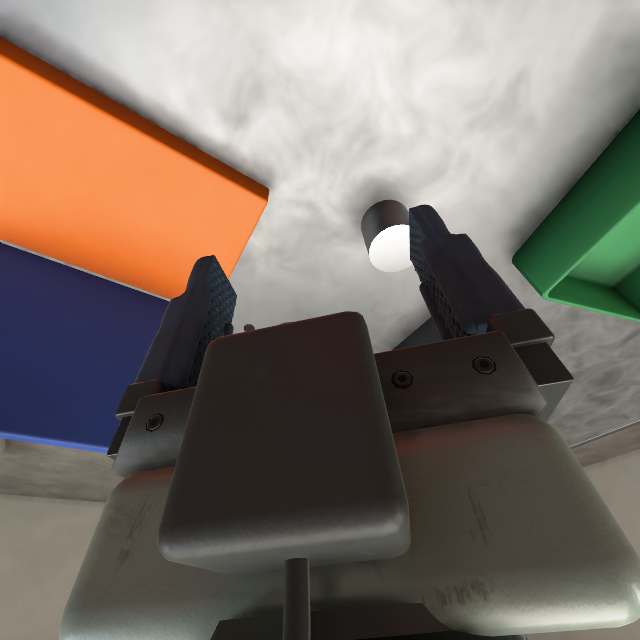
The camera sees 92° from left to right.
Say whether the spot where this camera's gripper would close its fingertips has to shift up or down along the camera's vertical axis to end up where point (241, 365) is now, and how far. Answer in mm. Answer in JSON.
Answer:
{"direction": "down", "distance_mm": 40}

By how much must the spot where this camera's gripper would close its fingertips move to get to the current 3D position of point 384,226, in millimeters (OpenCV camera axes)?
(61, -53, 123)

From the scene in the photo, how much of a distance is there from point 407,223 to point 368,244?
0.129 ft

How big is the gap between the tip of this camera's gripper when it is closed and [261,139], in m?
0.172

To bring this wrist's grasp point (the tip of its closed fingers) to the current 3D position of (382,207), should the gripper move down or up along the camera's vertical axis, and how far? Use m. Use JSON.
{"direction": "up", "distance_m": 0.078}

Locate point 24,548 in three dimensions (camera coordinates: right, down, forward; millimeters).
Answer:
(-2908, 2249, 3009)

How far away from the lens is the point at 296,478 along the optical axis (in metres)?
0.038

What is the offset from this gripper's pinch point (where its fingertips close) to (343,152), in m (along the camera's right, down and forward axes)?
(0.024, -0.119, 0.121)

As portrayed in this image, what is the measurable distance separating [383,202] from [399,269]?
6.9 cm

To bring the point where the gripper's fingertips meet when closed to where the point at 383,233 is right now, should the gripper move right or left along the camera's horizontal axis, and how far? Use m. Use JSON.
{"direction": "right", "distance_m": 0.060}

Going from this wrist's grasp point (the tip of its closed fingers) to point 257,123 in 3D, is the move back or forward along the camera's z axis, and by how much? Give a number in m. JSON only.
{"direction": "forward", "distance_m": 0.101}

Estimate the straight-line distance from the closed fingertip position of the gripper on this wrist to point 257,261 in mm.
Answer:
212

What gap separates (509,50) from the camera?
0.762 feet

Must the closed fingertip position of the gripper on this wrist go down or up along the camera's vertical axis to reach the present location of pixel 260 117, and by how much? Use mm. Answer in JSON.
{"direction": "up", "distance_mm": 135}

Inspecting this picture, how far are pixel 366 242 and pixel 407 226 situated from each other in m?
0.043

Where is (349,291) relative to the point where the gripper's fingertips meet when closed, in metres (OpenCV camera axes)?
(0.041, -0.004, 0.237)

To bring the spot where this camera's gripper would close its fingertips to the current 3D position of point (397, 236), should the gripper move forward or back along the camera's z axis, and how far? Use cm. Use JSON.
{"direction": "forward", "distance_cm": 12.6}

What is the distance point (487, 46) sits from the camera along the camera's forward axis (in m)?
0.230

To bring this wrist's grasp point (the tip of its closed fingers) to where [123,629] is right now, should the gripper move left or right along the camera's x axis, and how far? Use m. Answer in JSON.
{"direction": "left", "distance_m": 0.029}

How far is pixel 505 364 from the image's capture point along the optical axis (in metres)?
0.066
